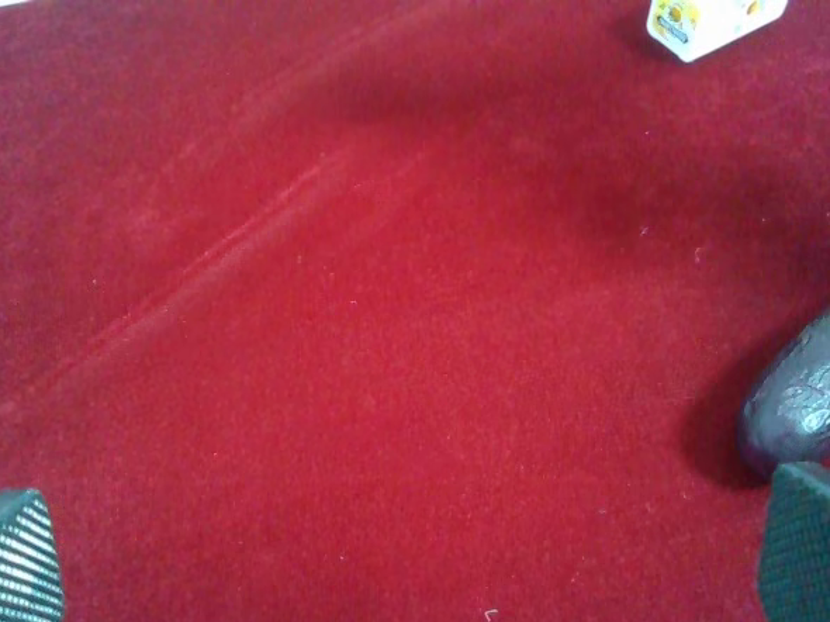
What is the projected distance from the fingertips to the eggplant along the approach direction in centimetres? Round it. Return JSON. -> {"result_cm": 22}
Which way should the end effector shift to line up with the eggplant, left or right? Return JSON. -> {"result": "right"}
